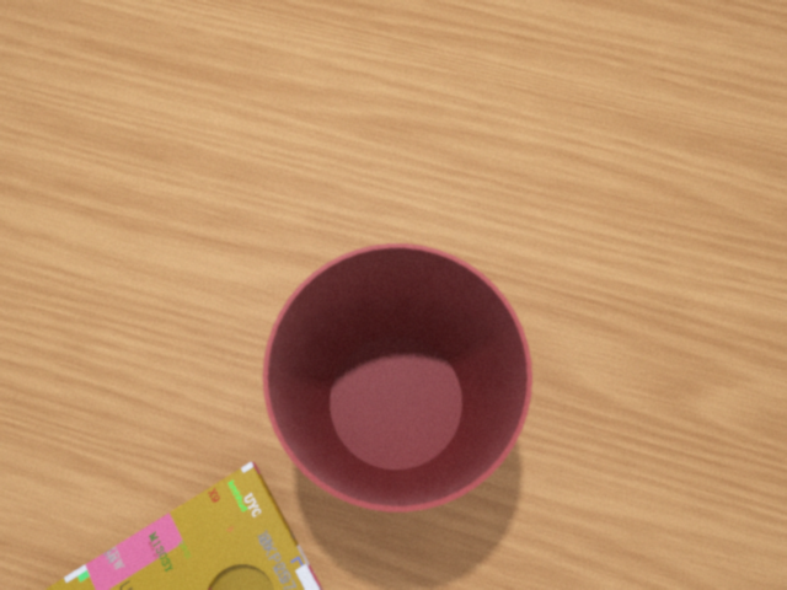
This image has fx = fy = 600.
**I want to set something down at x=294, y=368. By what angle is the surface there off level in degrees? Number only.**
85

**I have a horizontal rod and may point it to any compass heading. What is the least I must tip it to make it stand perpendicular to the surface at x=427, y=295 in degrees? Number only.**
6

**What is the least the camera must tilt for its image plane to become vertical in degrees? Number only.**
74

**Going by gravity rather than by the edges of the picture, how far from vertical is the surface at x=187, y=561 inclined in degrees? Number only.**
90

